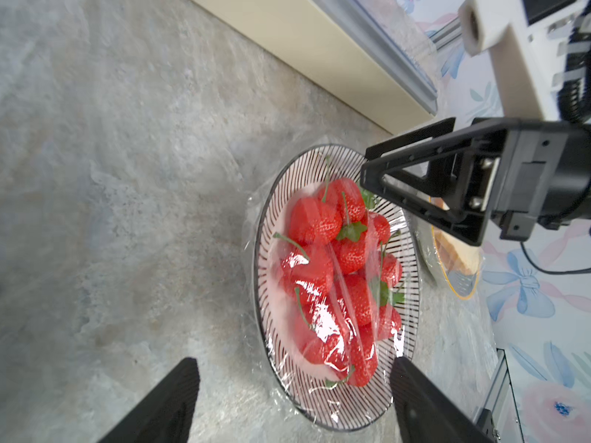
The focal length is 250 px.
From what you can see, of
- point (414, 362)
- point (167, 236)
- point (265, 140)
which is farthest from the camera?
point (414, 362)

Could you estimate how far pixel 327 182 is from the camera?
20.6 cm

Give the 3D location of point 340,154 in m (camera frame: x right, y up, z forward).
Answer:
(0.037, 0.052, 0.205)

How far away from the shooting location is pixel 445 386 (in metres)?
0.350

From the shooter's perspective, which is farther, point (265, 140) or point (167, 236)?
point (265, 140)

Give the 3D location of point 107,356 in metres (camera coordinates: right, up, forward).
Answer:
(-0.090, -0.061, 0.119)

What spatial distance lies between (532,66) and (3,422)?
302 mm

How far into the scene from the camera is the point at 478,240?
142 millimetres

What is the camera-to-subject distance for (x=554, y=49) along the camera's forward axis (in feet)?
0.468

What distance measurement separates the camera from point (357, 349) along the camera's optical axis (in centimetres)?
17.5

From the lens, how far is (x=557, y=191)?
14.0cm

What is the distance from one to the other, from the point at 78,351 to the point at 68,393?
0.016 m

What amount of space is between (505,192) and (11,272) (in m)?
0.237

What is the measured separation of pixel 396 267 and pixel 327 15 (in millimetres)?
199

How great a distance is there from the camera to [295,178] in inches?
7.14

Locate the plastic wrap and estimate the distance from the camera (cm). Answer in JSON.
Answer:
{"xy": [331, 306], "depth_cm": 17.1}

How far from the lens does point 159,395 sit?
0.072 metres

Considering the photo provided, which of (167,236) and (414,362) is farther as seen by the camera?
(414,362)
